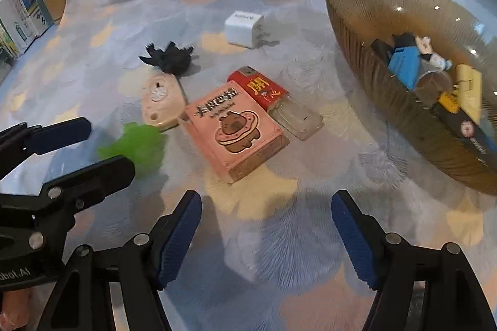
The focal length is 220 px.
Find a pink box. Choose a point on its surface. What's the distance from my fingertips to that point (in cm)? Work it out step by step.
Where the fingertips would meet: at (266, 196), depth ≈ 12.9 cm
Pink box: at (237, 136), depth ≈ 12.5 cm
Ahead = object depth − fingertip depth = 12.5 − 12.9 = -0.4 cm
Right of the fingertips ≈ -1.7 cm
Down from the fingertips ≈ -3.6 cm
Total distance = √(ahead² + right² + down²) = √((-0.4)² + (-1.7)² + (-3.6)²) = 4.0 cm
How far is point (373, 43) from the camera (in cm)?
18.5
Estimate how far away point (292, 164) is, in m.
0.136
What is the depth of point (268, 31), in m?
0.207
